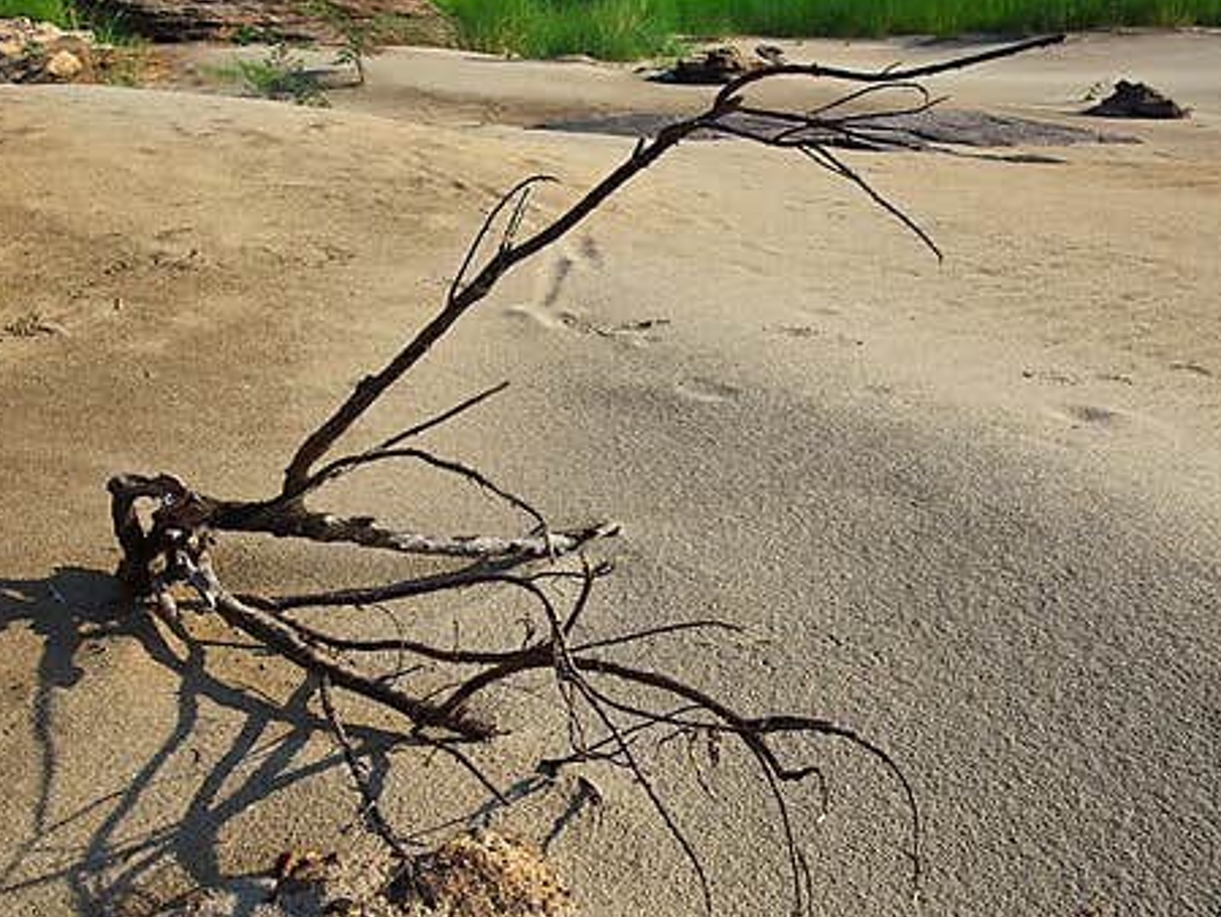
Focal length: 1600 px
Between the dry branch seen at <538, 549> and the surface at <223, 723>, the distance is 0.3 metres.
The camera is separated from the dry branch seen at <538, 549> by 1.6 metres.
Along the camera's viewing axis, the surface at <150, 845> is 1.4 metres out.
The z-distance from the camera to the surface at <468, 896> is 1.3 metres.
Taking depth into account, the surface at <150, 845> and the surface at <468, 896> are 0.3 metres apart.
